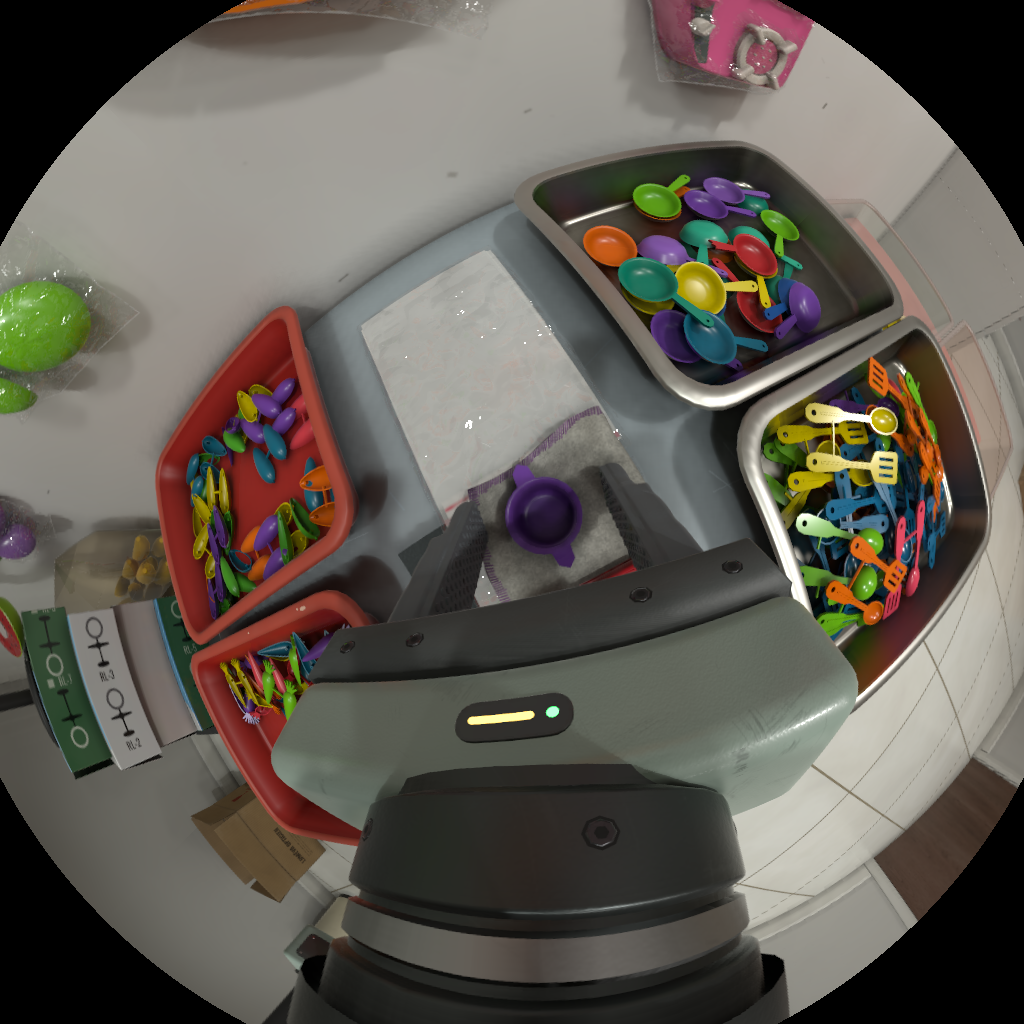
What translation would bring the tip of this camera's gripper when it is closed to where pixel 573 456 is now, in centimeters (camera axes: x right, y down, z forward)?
(1.9, -2.6, 0.6)

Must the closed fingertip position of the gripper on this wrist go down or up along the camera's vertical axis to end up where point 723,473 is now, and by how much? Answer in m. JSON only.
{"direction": "up", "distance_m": 0.020}

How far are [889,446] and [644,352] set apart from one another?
216 mm

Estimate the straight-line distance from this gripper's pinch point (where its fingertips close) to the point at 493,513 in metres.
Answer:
0.033

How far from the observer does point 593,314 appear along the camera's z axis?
21.5 cm

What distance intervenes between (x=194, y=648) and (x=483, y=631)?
0.527 meters

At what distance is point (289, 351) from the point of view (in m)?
0.254

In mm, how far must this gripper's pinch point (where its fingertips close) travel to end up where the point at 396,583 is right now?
125

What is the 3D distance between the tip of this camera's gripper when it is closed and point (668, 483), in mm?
86

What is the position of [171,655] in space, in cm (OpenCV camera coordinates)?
(-45.1, 19.0, 27.2)

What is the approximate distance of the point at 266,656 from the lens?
0.250 meters

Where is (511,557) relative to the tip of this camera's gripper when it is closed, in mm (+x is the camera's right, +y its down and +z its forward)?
(-16, 31, 15)

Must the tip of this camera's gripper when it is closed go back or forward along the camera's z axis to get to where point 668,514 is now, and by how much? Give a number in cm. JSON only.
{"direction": "back", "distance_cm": 7.6}

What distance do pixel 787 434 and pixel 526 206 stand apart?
232 millimetres

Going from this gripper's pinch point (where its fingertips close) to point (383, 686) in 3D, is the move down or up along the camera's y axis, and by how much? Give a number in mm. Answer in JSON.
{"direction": "down", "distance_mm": 40}

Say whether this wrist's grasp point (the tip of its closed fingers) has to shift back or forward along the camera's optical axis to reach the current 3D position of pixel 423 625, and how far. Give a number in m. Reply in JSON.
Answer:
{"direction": "back", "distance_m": 0.107}

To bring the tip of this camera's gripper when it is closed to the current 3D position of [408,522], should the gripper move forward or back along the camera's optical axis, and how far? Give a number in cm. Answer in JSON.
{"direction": "forward", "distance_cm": 5.1}

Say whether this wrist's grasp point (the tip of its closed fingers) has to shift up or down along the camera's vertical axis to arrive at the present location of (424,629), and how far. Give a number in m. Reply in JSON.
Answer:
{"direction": "down", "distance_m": 0.032}

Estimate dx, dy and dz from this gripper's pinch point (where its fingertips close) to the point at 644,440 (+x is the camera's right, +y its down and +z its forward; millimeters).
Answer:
(68, -41, 22)

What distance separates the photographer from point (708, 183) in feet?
0.604
